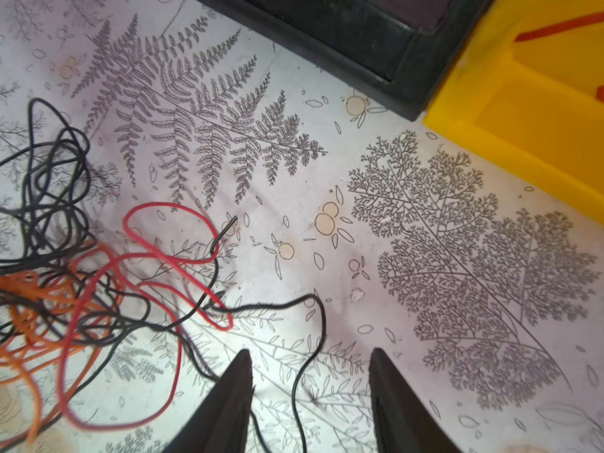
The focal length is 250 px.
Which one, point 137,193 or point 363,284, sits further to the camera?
point 137,193

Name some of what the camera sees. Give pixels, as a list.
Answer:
- reddish strand (580, 22)

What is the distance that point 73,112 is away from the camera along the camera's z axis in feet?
0.52

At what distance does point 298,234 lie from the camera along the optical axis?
0.13 m

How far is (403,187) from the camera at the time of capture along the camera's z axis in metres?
0.12

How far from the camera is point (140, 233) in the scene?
0.484 ft

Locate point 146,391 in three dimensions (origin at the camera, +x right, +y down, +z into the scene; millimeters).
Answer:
(-84, 84, 144)

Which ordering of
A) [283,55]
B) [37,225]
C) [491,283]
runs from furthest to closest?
[37,225] → [283,55] → [491,283]

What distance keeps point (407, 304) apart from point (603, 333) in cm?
8.5

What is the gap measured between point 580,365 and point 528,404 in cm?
2.8

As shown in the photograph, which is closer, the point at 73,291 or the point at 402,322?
the point at 402,322

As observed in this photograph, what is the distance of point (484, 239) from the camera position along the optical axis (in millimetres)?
119

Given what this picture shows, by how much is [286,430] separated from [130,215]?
13.8cm

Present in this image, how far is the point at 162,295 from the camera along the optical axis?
14.4 cm

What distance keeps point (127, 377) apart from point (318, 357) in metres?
0.11

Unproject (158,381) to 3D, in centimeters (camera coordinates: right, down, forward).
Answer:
(-7.7, 7.9, 14.3)

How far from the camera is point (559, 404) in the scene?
0.365ft

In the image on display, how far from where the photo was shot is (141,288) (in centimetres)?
14.6
